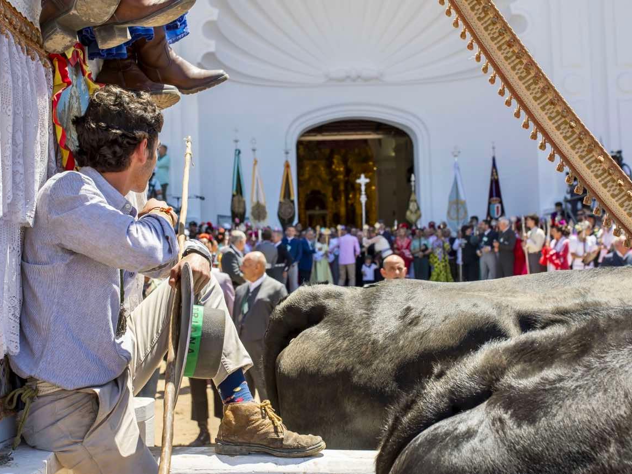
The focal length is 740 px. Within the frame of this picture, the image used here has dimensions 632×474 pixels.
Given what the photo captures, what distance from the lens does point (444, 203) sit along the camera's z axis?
20.0 m

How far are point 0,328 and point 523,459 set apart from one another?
4.83 feet

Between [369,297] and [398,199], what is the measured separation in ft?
88.2

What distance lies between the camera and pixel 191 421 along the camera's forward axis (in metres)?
6.50

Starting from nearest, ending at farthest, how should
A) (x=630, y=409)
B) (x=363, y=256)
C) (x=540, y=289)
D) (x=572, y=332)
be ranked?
(x=630, y=409)
(x=572, y=332)
(x=540, y=289)
(x=363, y=256)

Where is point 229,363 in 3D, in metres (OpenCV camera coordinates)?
(-0.32, 0.48, 2.78)

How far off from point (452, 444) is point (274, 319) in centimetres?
165

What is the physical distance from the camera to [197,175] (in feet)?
61.3

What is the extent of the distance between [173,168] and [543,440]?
1716 centimetres

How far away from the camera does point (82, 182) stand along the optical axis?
2231 millimetres

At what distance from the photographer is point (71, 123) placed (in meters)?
2.70

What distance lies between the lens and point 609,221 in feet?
10.1

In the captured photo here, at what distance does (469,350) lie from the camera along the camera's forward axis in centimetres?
271

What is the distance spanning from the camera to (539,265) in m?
13.0

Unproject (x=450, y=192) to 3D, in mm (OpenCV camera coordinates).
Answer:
(3506, -1147, 19393)

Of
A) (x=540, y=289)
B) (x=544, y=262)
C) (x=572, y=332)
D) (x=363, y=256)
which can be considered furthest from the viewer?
(x=363, y=256)

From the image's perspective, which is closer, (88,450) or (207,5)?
(88,450)

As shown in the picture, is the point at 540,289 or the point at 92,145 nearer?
the point at 92,145

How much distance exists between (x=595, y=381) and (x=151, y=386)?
4051mm

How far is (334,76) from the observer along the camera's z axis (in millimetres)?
20024

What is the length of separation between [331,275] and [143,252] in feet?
46.8

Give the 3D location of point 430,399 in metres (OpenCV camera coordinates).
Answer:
(0.31, 0.44, 2.02)

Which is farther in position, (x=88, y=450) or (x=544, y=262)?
(x=544, y=262)
